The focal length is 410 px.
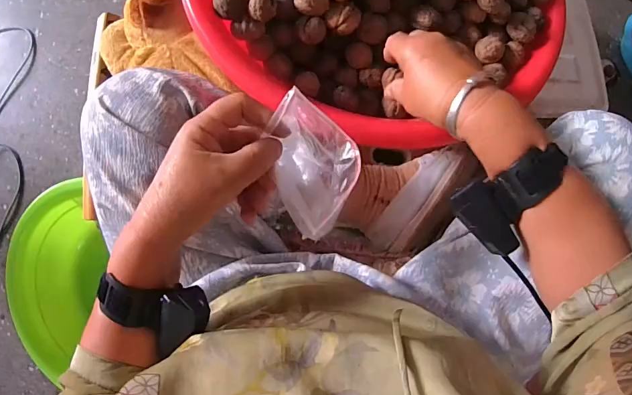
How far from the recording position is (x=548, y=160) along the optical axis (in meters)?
0.285

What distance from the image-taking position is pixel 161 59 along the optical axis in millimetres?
520

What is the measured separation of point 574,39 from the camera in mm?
584

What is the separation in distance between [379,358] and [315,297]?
10.4cm

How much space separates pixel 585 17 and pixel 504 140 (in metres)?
0.511

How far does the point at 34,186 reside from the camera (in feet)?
3.024

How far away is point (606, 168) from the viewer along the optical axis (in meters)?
0.313

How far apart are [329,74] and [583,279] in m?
0.345

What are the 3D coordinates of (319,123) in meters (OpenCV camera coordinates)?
(0.003, -0.060, 0.333)

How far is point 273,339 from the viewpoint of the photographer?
0.268 meters

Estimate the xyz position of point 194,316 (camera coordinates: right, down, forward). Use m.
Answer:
(-0.090, 0.090, 0.289)

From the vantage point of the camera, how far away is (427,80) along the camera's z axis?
13.10 inches

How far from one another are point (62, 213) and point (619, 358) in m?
0.971

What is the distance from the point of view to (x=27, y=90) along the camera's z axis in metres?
0.934

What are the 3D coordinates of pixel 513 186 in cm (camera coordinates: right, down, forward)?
(15.5, -0.6, 29.8)

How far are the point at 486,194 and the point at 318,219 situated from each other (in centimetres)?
13.7

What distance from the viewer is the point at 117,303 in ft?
0.956
